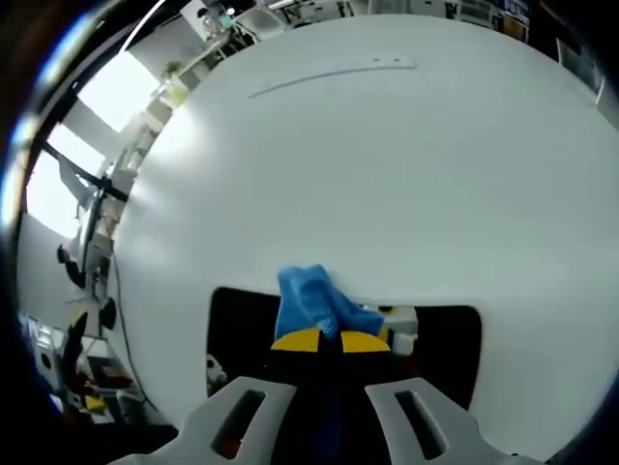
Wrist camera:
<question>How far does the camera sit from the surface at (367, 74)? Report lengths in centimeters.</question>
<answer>The depth is 23 cm.</answer>
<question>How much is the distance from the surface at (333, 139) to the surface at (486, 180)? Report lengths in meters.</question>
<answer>About 0.16 m apart.</answer>
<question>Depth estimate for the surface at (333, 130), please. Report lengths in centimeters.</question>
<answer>Roughly 20 cm from the viewpoint.</answer>
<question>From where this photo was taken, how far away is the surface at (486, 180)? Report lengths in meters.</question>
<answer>Around 0.13 m.</answer>
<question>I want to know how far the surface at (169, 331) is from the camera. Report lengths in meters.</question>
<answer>The depth is 0.19 m.</answer>
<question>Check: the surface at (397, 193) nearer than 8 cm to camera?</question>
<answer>Nope.</answer>
